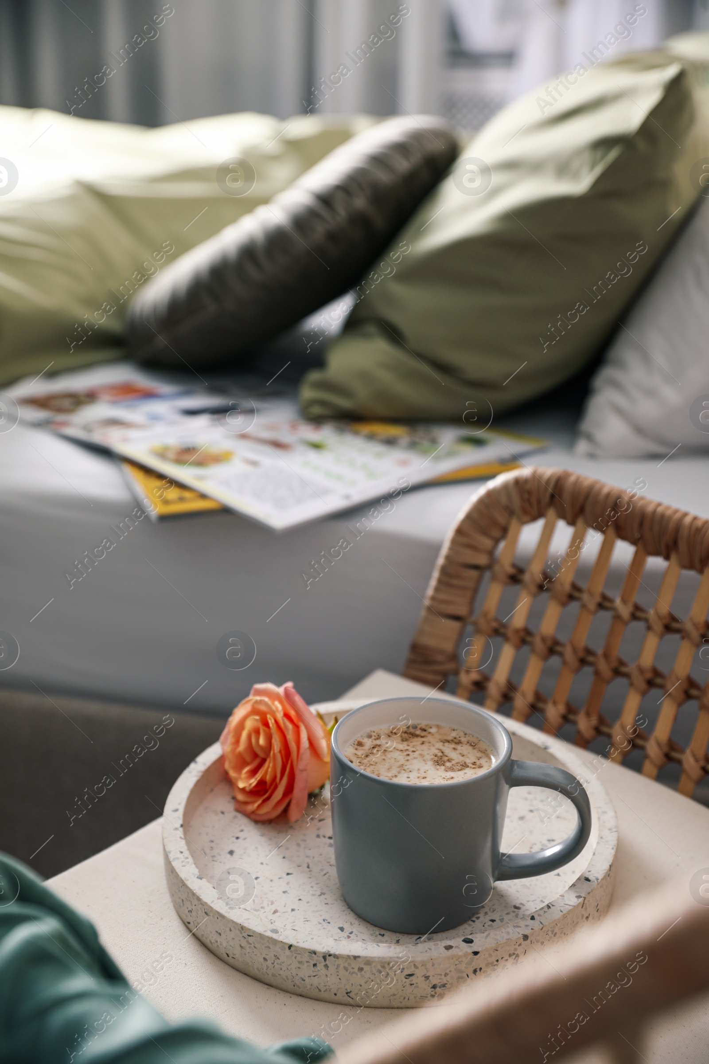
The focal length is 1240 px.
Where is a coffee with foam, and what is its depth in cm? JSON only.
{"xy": [420, 753], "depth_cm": 60.8}
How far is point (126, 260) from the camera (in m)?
1.576
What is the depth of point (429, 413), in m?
1.323
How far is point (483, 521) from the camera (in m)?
0.855
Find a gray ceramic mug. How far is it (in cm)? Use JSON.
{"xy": [434, 823], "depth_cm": 57.3}
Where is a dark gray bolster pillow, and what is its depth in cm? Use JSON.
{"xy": [289, 249], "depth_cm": 132.1}
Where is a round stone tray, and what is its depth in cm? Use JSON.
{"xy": [313, 916], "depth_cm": 60.9}
